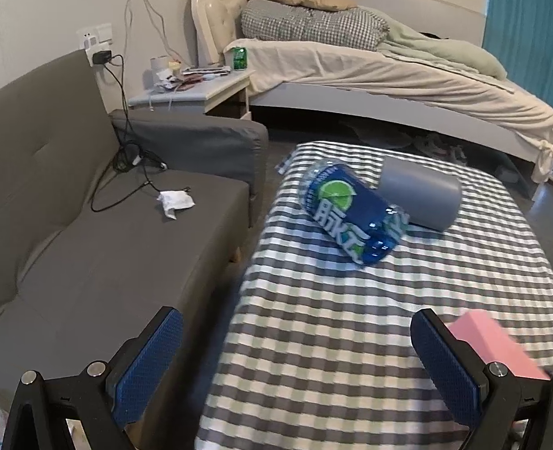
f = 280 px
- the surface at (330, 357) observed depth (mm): 197
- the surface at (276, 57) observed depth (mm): 1232
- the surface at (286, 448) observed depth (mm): 145
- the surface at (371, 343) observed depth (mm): 205
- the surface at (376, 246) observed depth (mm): 242
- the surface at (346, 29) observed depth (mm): 1175
